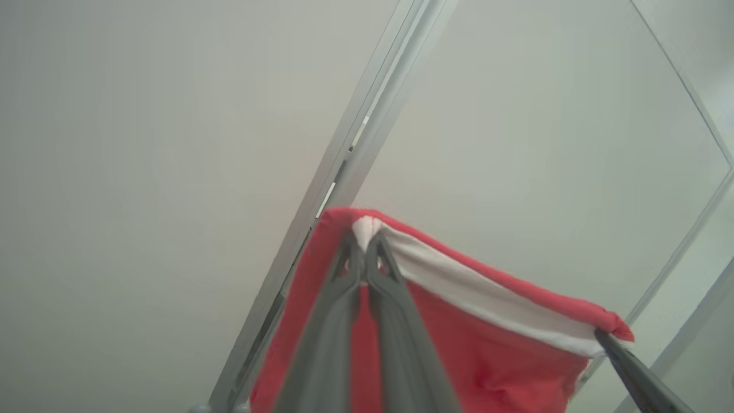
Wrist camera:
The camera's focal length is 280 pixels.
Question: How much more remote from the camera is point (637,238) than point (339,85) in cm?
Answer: 27.5

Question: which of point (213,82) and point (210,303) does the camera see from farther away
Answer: point (210,303)

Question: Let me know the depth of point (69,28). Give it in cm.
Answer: 26.5

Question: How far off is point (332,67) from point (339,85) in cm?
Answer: 2.4

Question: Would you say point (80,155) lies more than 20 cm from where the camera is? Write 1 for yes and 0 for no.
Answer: 1

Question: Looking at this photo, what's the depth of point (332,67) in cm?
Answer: 38.0

